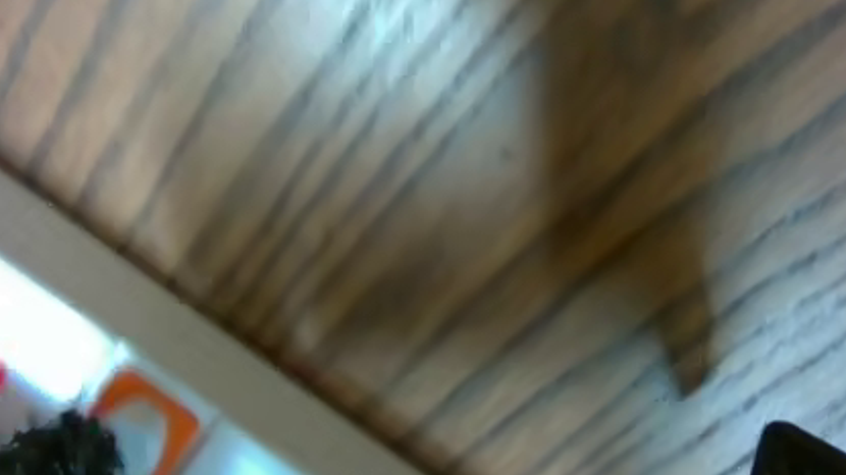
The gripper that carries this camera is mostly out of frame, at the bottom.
Pointing the TCP at the strip at pixel (15, 327) means moving it in the image up.
With respect to the fingers, the strip at pixel (15, 327) is located on the left.
